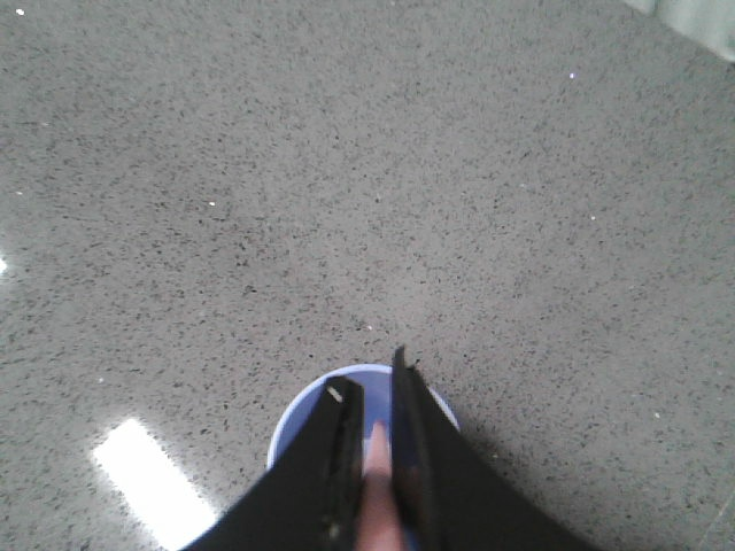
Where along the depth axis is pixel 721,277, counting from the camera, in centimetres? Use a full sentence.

Relative to the camera, pixel 721,277 sits at a depth of 37.6 cm.

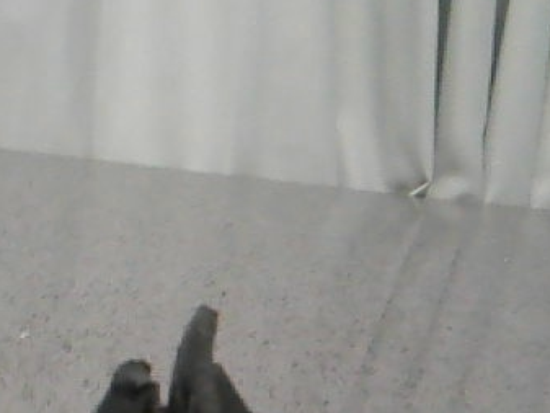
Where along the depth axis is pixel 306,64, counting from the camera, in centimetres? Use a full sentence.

Relative to the camera, pixel 306,64 sits at a depth of 78.2 cm.

